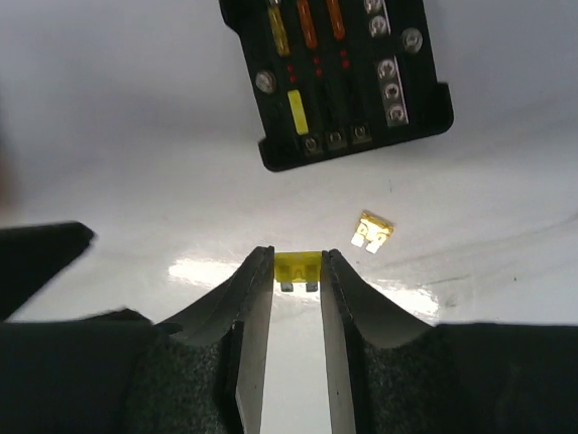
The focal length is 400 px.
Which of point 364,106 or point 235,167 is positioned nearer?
point 364,106

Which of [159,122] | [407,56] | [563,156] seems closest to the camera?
[407,56]

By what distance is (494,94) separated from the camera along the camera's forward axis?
18.8 cm

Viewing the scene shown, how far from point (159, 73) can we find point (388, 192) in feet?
0.45

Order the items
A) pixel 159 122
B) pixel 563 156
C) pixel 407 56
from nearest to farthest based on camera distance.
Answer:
pixel 407 56 → pixel 563 156 → pixel 159 122

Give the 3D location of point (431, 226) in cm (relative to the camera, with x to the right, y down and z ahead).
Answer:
(7.7, 0.5, 21.2)

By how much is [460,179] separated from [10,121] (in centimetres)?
25.7

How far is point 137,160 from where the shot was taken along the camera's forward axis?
22.9cm

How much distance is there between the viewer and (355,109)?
0.18 metres

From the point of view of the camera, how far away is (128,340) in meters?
0.03

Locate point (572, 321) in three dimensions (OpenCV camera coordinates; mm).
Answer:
(158, 58, 214)

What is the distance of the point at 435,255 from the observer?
216mm

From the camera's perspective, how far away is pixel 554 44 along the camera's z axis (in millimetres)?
178

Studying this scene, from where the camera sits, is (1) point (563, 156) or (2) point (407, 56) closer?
(2) point (407, 56)

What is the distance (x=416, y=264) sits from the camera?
8.64 inches

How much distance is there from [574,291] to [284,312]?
162 millimetres

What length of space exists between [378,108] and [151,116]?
0.12 m

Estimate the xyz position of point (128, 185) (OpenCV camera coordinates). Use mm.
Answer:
(-93, -19, 234)

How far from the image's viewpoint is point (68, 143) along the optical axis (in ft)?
0.76

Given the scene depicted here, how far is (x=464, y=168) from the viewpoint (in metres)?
0.20

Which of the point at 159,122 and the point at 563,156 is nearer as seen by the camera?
the point at 563,156

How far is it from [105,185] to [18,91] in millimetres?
71

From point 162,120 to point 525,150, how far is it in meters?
0.19
